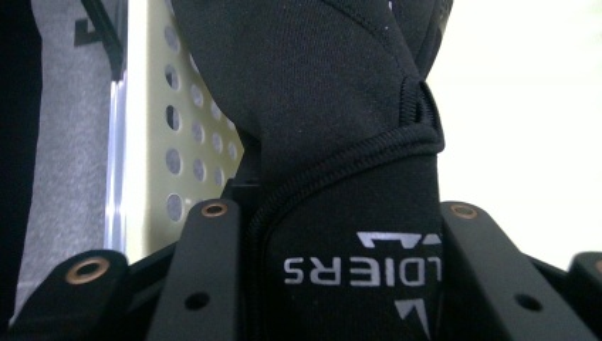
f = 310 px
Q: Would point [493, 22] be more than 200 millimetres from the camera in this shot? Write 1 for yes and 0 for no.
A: 0
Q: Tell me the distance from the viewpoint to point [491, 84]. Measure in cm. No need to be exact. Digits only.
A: 15
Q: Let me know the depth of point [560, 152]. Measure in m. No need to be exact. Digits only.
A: 0.14
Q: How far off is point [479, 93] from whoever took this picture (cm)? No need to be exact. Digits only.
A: 15
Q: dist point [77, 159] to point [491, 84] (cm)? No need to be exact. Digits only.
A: 99
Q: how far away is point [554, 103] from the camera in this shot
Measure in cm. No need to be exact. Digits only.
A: 15
